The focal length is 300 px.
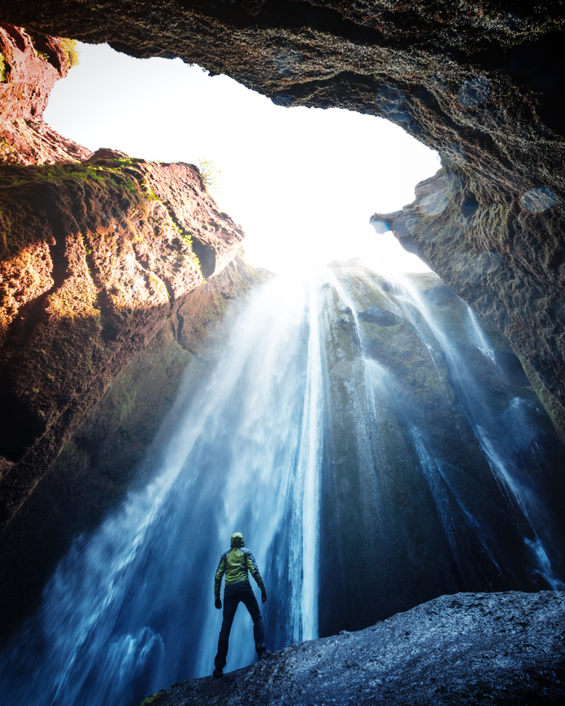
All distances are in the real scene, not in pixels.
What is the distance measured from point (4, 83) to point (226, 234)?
22.2ft

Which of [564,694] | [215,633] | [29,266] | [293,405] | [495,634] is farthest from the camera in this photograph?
[293,405]

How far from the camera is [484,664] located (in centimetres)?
254

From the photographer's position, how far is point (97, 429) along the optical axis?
28.8 ft

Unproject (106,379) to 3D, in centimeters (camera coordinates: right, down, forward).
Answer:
(-401, 65, 676)

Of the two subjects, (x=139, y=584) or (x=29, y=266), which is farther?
(x=139, y=584)

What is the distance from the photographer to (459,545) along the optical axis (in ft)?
30.3

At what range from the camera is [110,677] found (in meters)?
6.56

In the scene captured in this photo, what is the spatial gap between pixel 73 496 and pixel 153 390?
428 cm

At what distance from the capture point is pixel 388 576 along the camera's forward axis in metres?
8.75

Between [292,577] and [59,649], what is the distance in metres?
6.12

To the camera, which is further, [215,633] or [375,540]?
[375,540]

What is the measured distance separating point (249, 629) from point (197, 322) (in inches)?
455

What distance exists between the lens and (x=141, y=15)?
367cm

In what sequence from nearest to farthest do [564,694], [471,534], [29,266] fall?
[564,694]
[29,266]
[471,534]

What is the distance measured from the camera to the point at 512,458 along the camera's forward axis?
38.4 ft

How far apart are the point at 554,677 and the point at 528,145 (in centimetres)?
619

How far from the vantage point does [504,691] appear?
2063 millimetres

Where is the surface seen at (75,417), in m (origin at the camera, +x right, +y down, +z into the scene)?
(-4.10, 1.32, 5.83)

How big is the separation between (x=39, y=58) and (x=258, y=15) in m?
7.10

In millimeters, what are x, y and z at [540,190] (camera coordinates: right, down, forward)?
(4618, -2880, 5675)

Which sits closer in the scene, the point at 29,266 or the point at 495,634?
the point at 495,634

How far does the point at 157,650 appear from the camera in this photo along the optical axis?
7291mm
